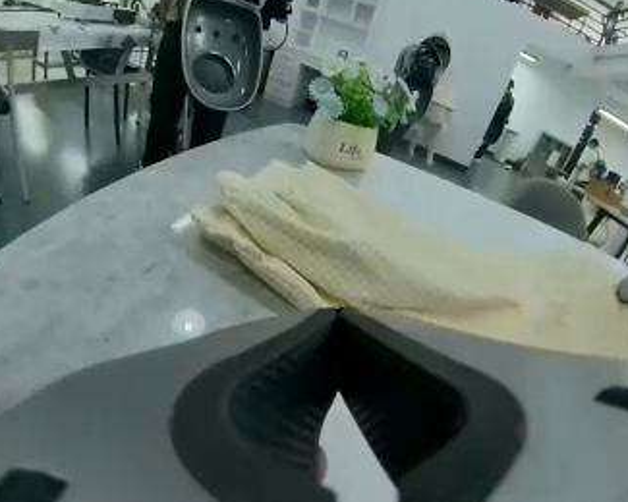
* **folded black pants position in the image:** not found
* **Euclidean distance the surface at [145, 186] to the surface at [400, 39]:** 3.76 meters
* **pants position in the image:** [387, 257]
